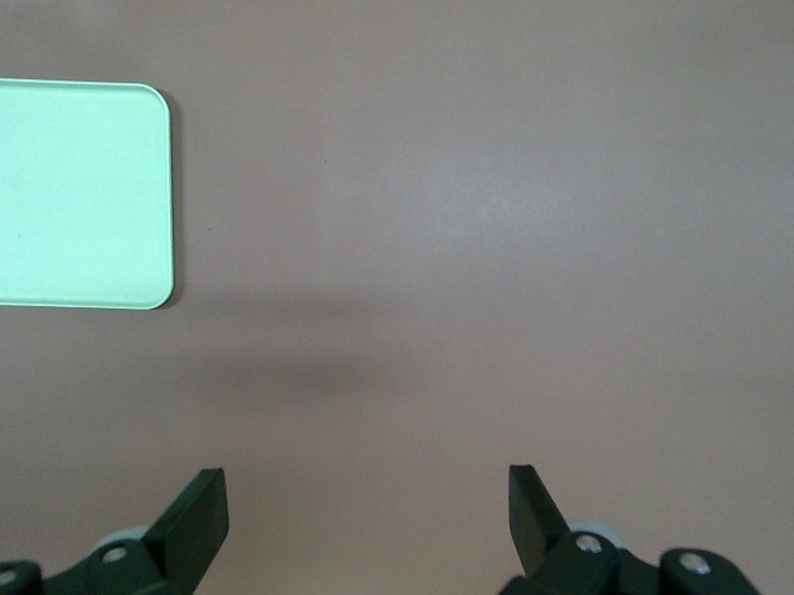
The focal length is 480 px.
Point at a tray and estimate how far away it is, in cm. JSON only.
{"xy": [87, 228], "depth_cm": 57.7}
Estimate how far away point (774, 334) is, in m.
0.588
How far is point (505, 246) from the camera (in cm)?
57.8
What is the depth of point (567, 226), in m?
0.574
